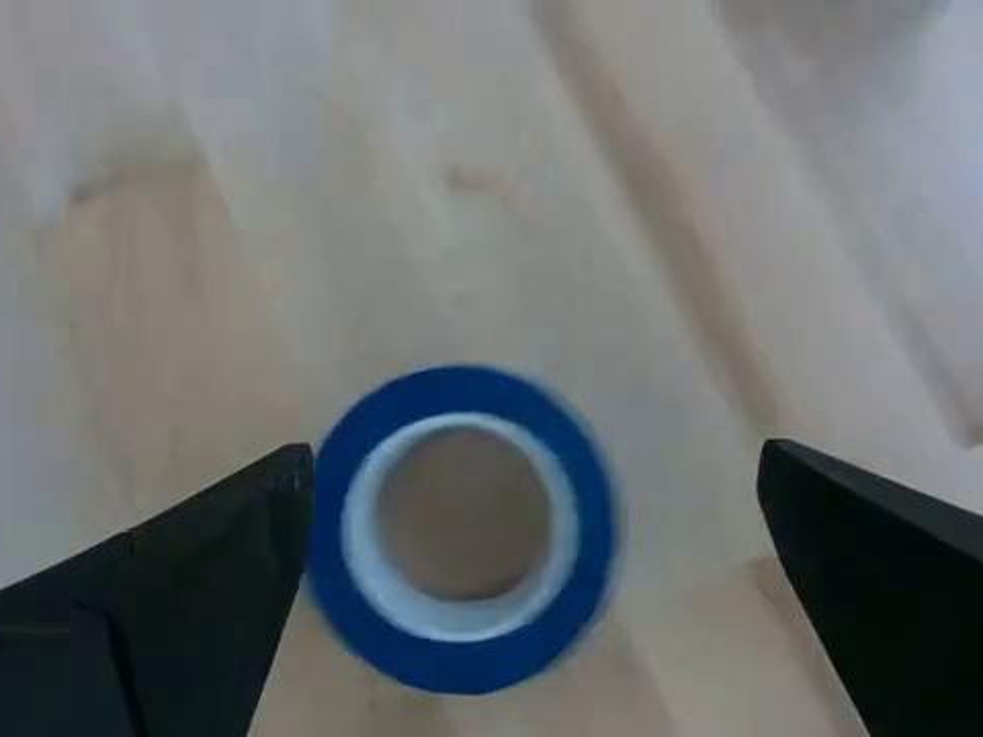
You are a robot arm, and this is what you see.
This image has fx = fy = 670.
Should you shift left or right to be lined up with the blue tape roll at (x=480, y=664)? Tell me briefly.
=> The lateral correction needed for the blue tape roll at (x=480, y=664) is to the left.
